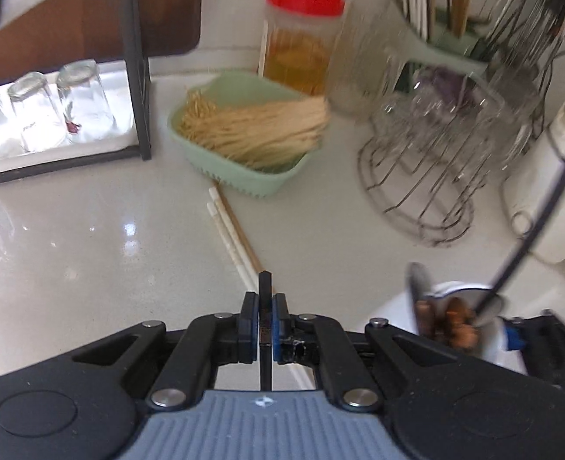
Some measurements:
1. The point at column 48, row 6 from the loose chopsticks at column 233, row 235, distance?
32.0 centimeters
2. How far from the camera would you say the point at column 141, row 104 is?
27.2 centimeters
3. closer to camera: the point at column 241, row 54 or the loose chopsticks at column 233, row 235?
the loose chopsticks at column 233, row 235
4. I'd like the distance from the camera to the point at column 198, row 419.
5.5 centimeters
